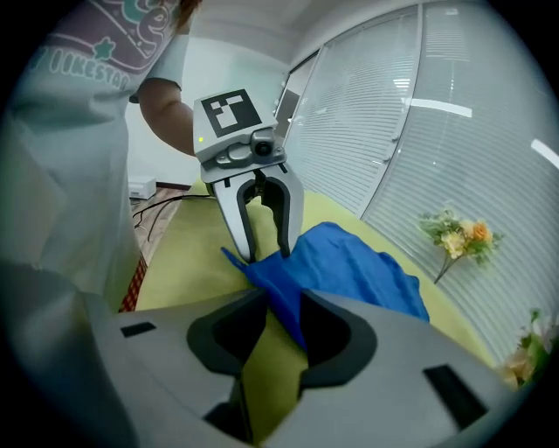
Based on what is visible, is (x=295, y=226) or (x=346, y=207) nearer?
(x=295, y=226)

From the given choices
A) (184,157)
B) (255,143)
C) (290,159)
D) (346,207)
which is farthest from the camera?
(184,157)

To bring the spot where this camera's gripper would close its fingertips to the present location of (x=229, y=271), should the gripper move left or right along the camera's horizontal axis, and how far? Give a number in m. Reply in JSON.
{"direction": "left", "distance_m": 0.046}

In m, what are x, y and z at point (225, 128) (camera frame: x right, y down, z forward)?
(-0.057, -0.096, 0.108)

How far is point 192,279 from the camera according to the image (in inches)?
3.87

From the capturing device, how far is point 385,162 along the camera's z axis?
1.350ft

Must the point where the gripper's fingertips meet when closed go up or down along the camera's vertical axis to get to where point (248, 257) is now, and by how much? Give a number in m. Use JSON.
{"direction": "up", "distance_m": 0.021}

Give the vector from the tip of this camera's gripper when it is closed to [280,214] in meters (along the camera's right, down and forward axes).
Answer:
(0.005, -0.064, 0.044)

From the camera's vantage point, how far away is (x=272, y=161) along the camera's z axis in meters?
0.146

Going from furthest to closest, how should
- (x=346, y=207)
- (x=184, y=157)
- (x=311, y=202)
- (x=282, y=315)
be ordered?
(x=184, y=157)
(x=346, y=207)
(x=311, y=202)
(x=282, y=315)

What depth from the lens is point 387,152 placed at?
1.307 feet

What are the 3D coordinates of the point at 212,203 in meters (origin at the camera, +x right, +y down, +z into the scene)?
(-0.129, -0.039, 0.225)

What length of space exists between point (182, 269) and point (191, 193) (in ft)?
0.619

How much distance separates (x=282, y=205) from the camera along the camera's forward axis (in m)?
0.146

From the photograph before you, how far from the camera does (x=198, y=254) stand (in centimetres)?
12.4

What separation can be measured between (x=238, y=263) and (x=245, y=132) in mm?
135

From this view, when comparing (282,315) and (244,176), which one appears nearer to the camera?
(282,315)

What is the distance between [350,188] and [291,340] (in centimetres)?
63.7

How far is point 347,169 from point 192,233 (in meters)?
0.687

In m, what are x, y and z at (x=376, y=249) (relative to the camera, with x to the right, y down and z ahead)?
(0.243, 0.065, 0.294)

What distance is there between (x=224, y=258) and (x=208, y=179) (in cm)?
8.8

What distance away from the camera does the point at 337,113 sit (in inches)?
25.21

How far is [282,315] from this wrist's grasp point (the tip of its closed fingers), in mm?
25

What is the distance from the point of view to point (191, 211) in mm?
183

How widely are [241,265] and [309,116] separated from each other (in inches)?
48.24

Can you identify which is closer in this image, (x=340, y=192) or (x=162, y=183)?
(x=340, y=192)

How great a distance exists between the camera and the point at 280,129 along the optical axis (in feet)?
5.926
